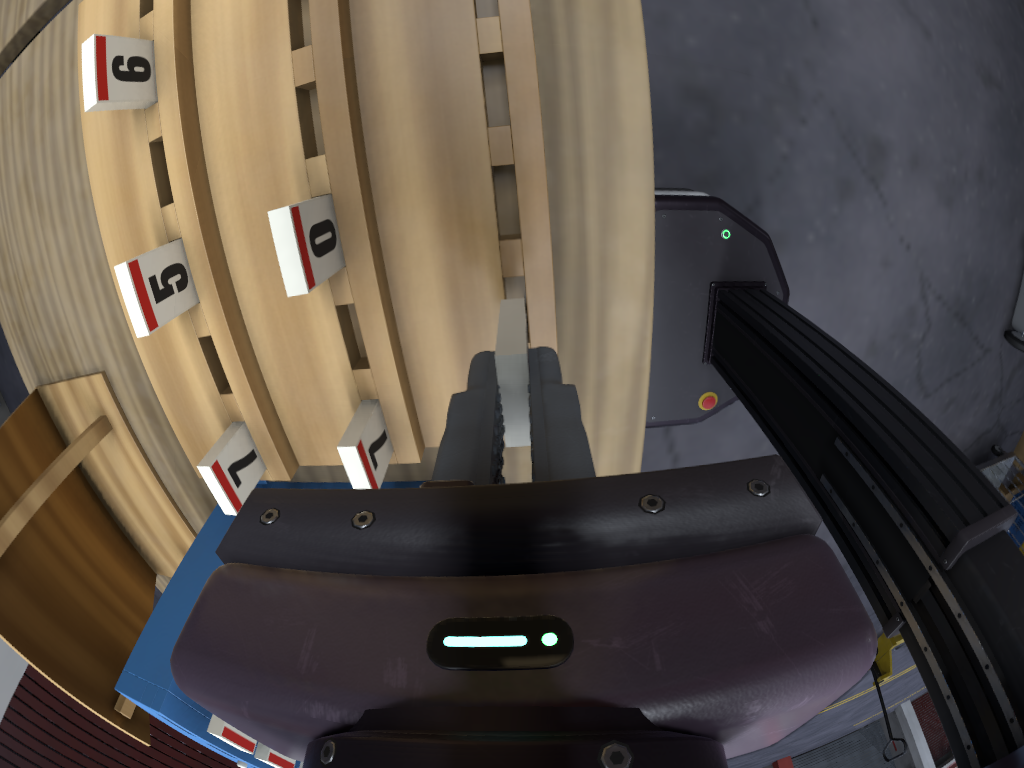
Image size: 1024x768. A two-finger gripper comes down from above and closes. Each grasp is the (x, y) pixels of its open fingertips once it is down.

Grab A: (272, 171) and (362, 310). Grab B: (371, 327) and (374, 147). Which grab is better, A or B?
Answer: A

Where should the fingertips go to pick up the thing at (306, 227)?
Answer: [[313, 300], [336, 168]]

